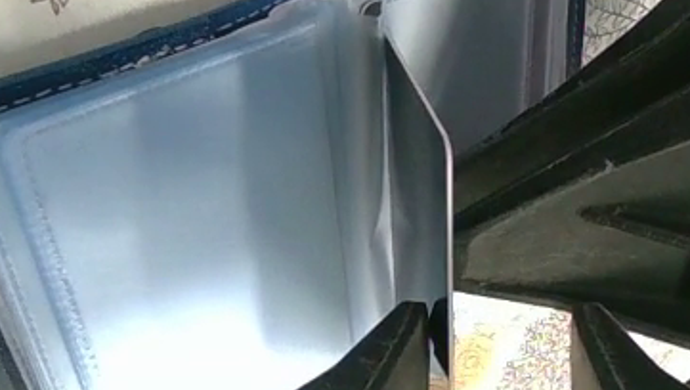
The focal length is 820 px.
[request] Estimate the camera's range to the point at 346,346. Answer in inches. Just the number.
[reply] 8.1
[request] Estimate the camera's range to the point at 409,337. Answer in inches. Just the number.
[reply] 4.8
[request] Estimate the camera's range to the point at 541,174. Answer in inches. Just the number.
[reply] 6.3
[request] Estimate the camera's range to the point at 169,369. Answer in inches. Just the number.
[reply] 6.8
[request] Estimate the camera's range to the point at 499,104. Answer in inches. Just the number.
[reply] 8.1
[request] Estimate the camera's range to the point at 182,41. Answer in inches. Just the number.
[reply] 5.8
